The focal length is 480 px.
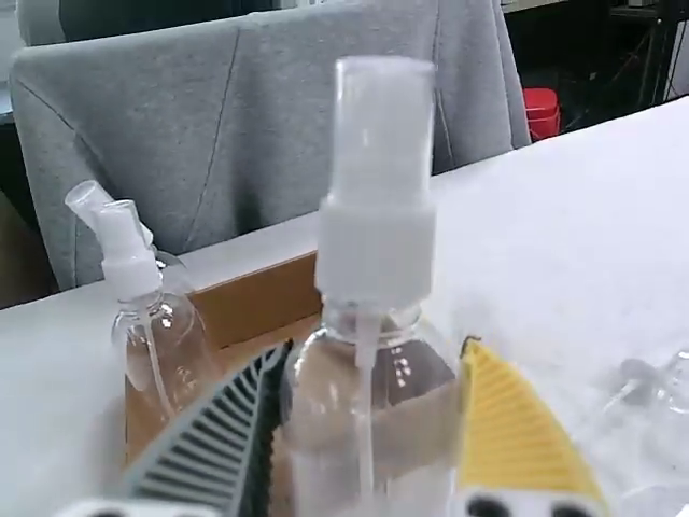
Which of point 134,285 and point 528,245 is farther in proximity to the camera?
point 528,245

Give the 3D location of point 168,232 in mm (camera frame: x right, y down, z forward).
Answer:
(-168, -26, 461)

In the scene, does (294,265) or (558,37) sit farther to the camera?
(558,37)

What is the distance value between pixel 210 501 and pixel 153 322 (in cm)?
16.2

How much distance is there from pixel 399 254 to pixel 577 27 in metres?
1.923

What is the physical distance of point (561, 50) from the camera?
1687mm

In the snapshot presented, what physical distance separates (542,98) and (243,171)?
1384 millimetres

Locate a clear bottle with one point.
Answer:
(371,409)

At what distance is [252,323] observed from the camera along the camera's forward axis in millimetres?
344

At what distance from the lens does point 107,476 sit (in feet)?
0.878

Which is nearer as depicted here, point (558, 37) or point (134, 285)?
point (134, 285)

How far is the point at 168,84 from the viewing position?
0.395 meters

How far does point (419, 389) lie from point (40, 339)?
0.382 metres

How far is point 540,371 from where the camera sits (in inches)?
11.69

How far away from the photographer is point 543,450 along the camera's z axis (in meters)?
0.085

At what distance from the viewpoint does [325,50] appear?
430 millimetres

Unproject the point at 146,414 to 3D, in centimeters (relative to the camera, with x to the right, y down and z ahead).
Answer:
(-10.1, 7.9, 24.8)

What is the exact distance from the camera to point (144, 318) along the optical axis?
0.223m
